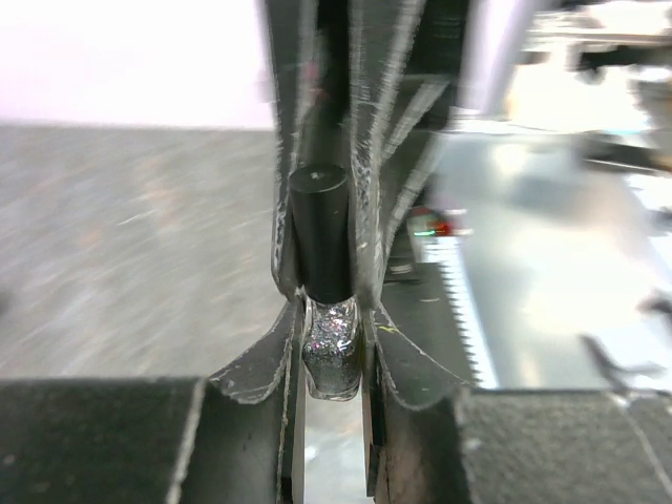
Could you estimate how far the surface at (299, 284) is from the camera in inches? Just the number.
4.4
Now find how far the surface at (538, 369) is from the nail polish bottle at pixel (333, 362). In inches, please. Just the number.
17.5
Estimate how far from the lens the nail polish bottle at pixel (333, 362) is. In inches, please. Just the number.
4.4
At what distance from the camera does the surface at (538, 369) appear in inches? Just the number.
18.7
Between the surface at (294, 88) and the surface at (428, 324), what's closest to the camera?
surface at (294, 88)
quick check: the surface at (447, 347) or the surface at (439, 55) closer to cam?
surface at (439, 55)
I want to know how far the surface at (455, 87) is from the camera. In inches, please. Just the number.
5.4
